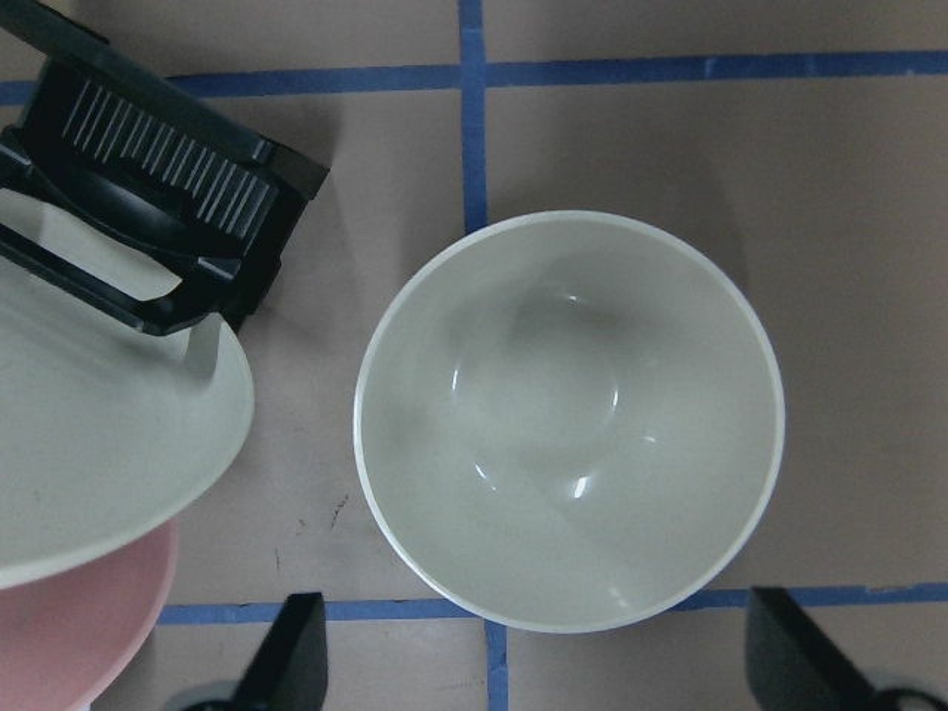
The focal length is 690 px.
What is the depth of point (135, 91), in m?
0.217
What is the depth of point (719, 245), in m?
0.300
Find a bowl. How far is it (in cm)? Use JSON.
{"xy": [568, 422], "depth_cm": 31.1}
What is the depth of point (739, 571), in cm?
32.5
